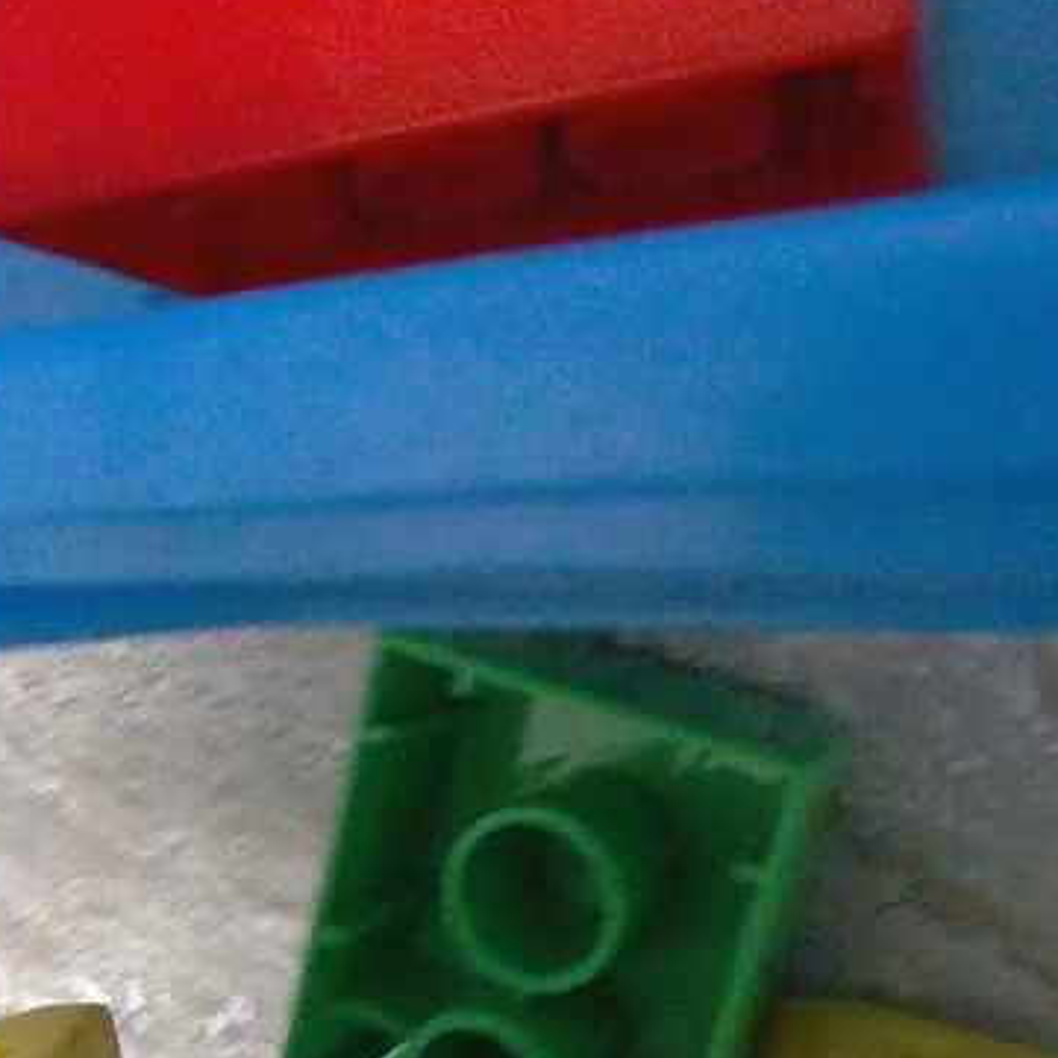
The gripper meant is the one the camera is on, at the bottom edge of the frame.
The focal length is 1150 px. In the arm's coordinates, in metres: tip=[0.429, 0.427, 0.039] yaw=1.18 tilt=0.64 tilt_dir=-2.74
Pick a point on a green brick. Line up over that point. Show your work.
Green brick: at (556, 912)
Spot straight below the gripper: (446, 1055)
Error right in the picture ~ 0.010 m
Error up in the picture ~ 0.013 m
Picture right, in the arm's axes = (cos(yaw), sin(yaw)) = (cos(1.18), sin(1.18)) = (0.381, 0.925)
Picture up, in the arm's axes = (-sin(yaw), cos(yaw)) = (-0.925, 0.381)
Move = error right * picture right + error up * picture up = 0.010 * (0.381, 0.925) + 0.013 * (-0.925, 0.381) = (-0.008, 0.014) m
Goal = tip + move = (0.429, 0.427) + (-0.008, 0.014) = (0.421, 0.441) m
Distance to move = sqrt((-0.008)**2 + 0.014**2) = 0.016 m
Lined up before moving (within 0.02 m)? 0.016 < 0.02, so yes
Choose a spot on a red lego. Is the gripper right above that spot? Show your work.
Red lego: at (210, 104)
Spot straight below the gripper: (446, 1055)
Error right in the picture ~ -0.001 m
Error up in the picture ~ 0.068 m
Picture right, in the arm's axes = (cos(yaw), sin(yaw)) = (cos(1.18), sin(1.18)) = (0.381, 0.925)
Picture up, in the arm's axes = (-sin(yaw), cos(yaw)) = (-0.925, 0.381)
Move = error right * picture right + error up * picture up = -0.001 * (0.381, 0.925) + 0.068 * (-0.925, 0.381) = (-0.063, 0.025) m
Goal = tip + move = (0.429, 0.427) + (-0.063, 0.025) = (0.366, 0.452) m
Distance to move = sqrt((-0.063)**2 + 0.025**2) = 0.068 m
Lined up (within 0.02 m)? 0.068 >= 0.02, so no
